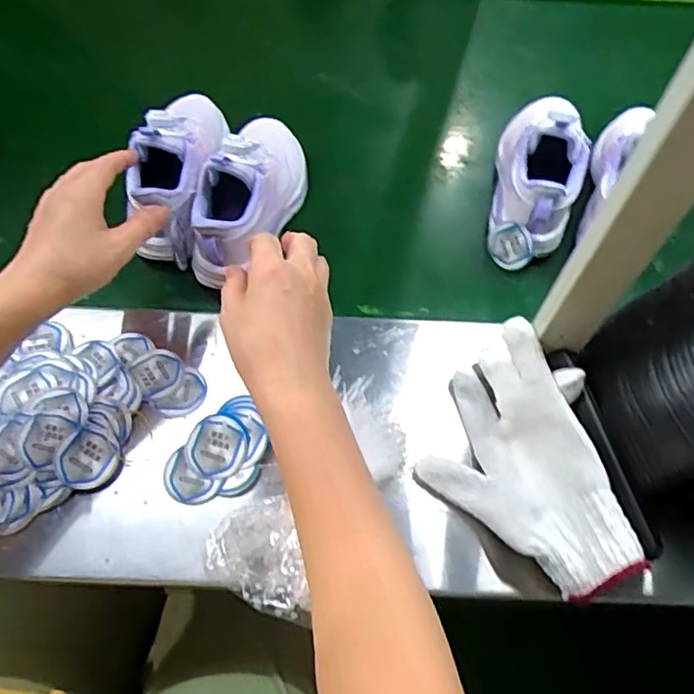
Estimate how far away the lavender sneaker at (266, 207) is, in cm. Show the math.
Edge pixels: (304, 152), (192, 265)
Physical span parallel to the image plane ≈ 15.1 cm
Span in pixels = √((304 - 192)² + (265 - 152)²) = 159 px
Focal length ≈ 610 px
Depth = focal length · physical span / span in pixels = 610 · 15.1 / 159 = 57.9 cm
